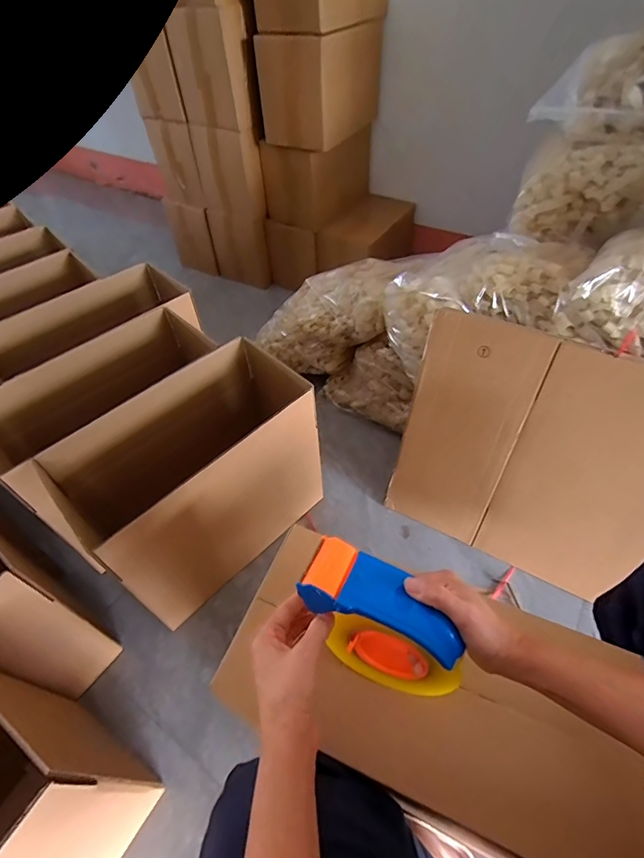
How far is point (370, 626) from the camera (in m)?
0.382
